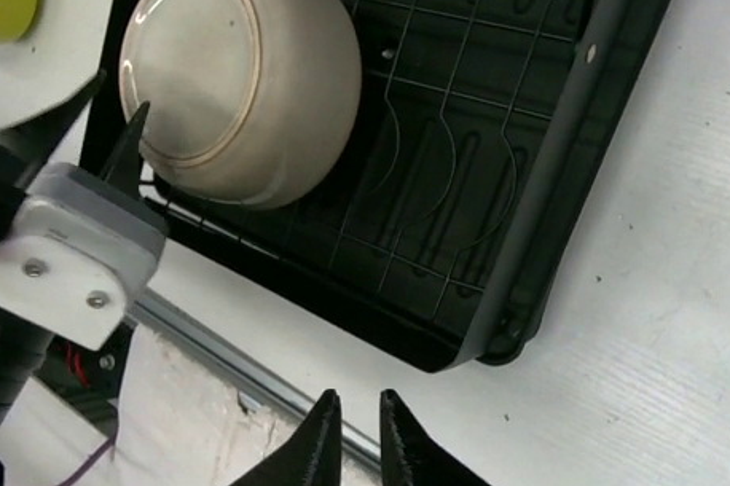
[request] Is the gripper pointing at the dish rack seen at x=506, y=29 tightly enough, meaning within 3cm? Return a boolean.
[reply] false
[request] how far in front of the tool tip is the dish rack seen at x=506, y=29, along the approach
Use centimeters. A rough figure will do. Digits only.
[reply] 24
